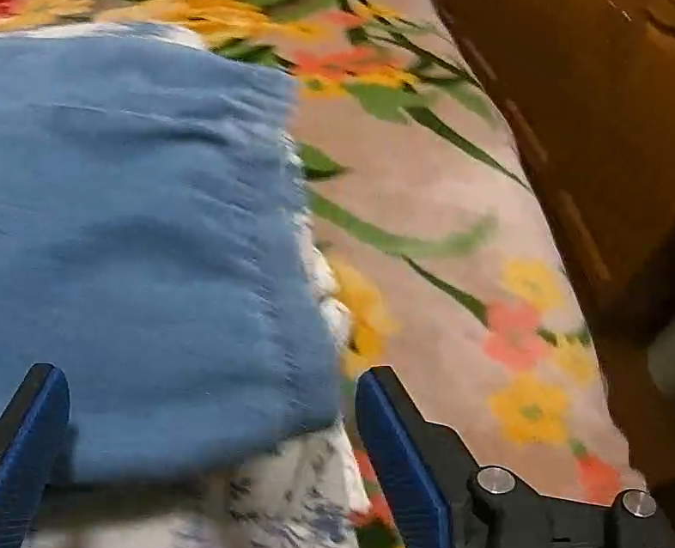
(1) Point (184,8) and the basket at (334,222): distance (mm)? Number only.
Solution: Not in this picture.
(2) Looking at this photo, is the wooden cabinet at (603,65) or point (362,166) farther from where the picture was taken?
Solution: wooden cabinet at (603,65)
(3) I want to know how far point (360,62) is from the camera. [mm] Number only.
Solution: 799
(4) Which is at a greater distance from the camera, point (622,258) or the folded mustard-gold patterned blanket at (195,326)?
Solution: Not in view.
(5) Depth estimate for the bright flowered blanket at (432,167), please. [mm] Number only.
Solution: 668
